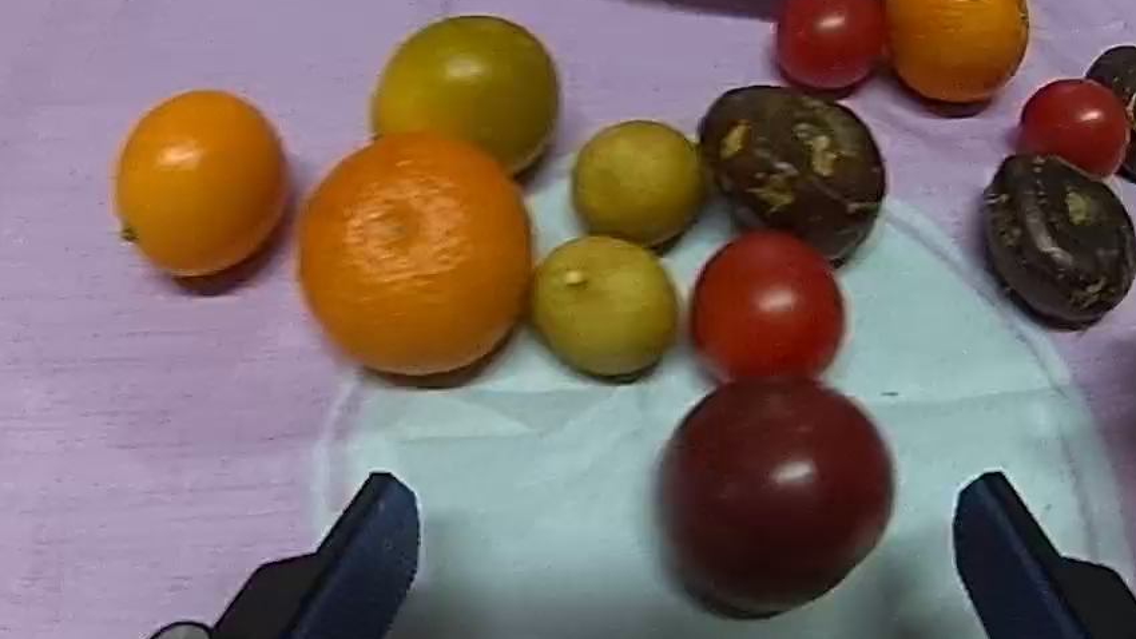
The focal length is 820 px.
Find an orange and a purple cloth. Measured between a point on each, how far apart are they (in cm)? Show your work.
Orange: at (413, 237), depth ≈ 13.3 cm
Purple cloth: at (4, 465), depth ≈ 12.0 cm
Difference in the image plane ≈ 10.3 cm
Depth difference = 13.3 − 12.0 = 1.3 cm
Distance = √(difference in the image plane² + depth difference²) = √(10.3² + 1.3²) = 10.4 cm
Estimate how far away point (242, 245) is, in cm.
14.8
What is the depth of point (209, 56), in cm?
19.1
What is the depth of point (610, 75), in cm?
20.6
